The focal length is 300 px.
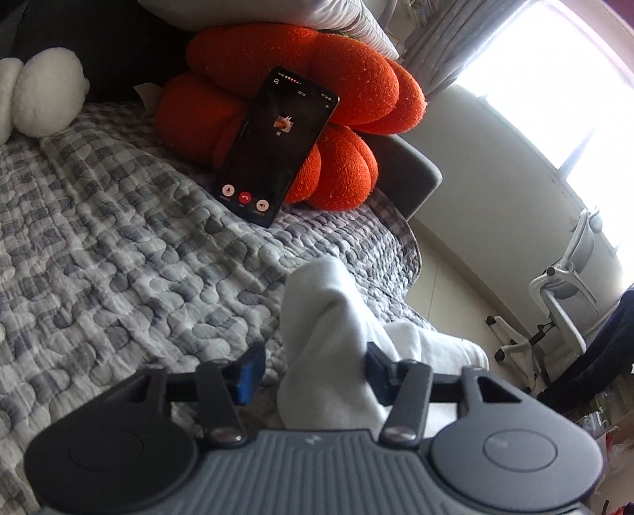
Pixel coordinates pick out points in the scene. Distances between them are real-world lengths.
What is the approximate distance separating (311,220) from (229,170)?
0.445 feet

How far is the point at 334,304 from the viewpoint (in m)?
0.153

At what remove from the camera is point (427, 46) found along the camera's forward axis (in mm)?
1344

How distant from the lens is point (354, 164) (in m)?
0.370

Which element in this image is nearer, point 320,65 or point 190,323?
point 190,323

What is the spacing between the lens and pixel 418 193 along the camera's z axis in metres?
0.539

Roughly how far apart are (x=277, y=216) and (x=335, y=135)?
15.1cm

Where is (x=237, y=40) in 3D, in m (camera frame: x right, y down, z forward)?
(-0.085, -0.270, 0.246)

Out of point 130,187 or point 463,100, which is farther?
point 463,100

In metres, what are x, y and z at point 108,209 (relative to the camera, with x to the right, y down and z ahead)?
(-0.173, -0.059, 0.203)

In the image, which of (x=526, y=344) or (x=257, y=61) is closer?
(x=257, y=61)

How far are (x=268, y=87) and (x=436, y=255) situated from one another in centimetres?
194.4

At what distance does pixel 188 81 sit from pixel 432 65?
179.2 cm

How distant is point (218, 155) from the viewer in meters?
0.297

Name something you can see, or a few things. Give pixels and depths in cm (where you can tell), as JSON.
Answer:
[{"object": "phone", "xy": [277, 147], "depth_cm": 27.6}, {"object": "white plush", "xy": [44, 91]}, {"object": "orange knotted cushion", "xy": [317, 60], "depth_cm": 25.6}]

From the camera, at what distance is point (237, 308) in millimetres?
216

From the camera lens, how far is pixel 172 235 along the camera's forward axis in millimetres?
228

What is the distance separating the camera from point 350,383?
13.6 centimetres
